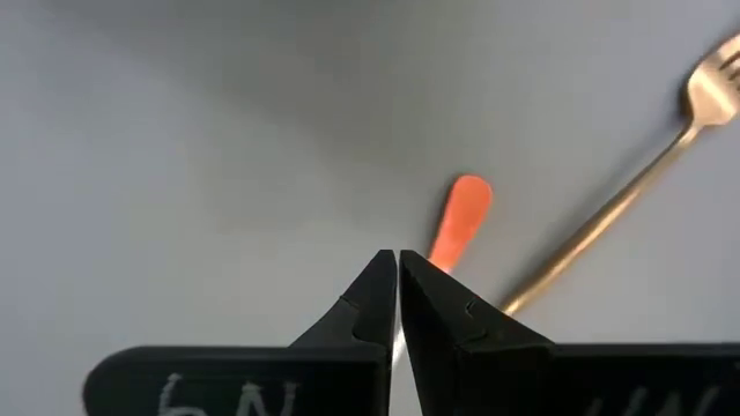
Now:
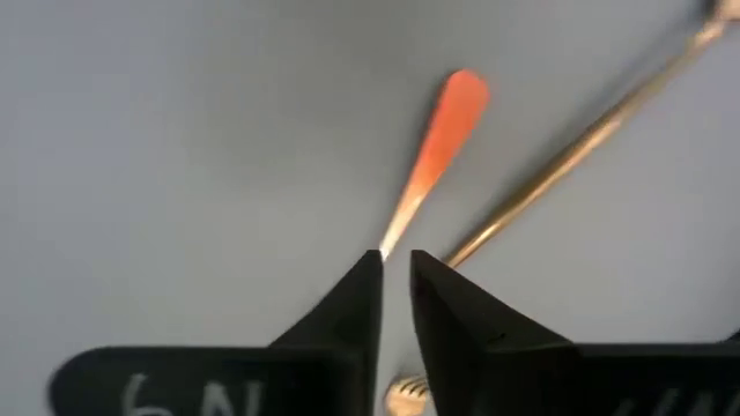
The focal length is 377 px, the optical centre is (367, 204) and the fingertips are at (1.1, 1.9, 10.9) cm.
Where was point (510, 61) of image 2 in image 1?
[511, 165]
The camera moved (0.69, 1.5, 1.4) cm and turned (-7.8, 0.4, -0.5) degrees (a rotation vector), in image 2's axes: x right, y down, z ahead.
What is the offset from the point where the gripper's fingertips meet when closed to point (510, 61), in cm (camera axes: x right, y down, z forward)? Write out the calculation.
Match in image 1: (511, 165)
Lens distortion: small
With the camera's turn undone = (511, 165) rotated by (7.8, -0.4, 0.5) degrees = (512, 114)
Parallax in y = 114 - 61 = 53 px
Pixels from centre = 114 - 204 = -90 px
Depth = (focal length * move down - pixels from centre * move ahead) / parallax = (377 * 1.5 - (-90) * 1.4) / 53 = (565.5 - (-126)) / 53 = 691.5 / 53 = 13.0 cm
Right of the camera = (x - centre x) * depth / focal length = (510 - 367) * 13.0 / 377 = 4.9 cm
Down from the camera = (y - centre y) * depth / focal length = (61 - 204) * 13.0 / 377 = -4.9 cm
Offset = (right, down, depth) - fingertips = (4.9, -4.9, 13.0) - (1.1, 1.9, 10.9) = (3.8, -6.8, 2.1) cm
Would the fingertips close on that exact spot? no
